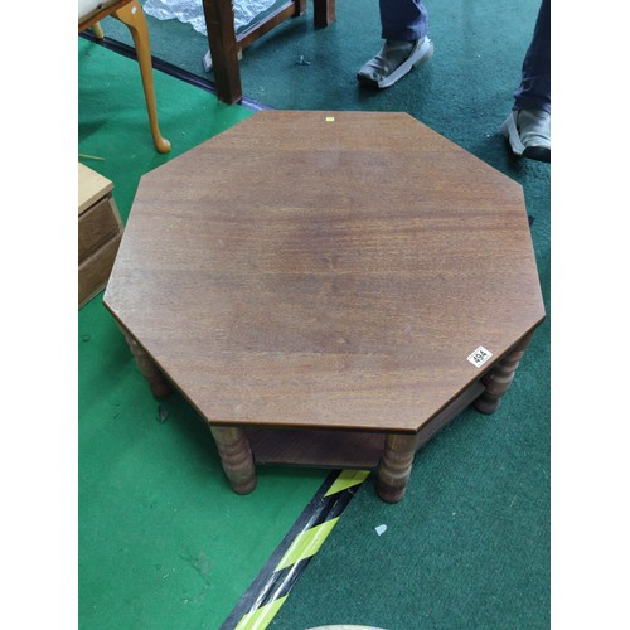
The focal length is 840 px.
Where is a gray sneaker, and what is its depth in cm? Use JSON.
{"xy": [395, 62], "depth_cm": 255.4}
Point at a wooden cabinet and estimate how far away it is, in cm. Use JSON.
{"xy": [96, 232], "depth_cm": 195.9}
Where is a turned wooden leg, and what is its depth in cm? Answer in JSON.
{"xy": [500, 378], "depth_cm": 174.9}
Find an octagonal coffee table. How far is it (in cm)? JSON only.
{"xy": [328, 289], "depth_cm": 157.2}
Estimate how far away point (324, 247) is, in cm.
162.3
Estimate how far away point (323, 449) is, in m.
1.71
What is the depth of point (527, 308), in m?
1.55
